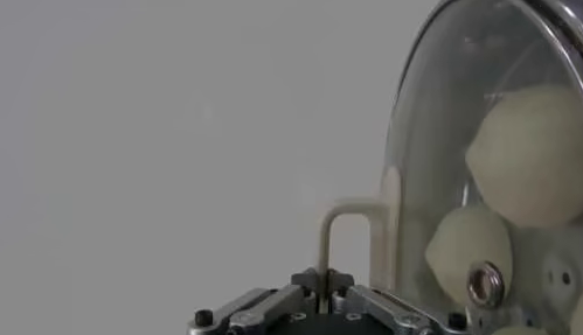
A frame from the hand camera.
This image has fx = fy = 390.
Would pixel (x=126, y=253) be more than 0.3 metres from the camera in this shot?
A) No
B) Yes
B)

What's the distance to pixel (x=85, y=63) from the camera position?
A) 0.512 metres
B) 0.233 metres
A)

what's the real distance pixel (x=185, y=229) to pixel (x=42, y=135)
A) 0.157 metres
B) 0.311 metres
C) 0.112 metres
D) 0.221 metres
D)

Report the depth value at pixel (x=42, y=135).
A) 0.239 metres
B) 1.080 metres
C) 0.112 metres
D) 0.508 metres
D)

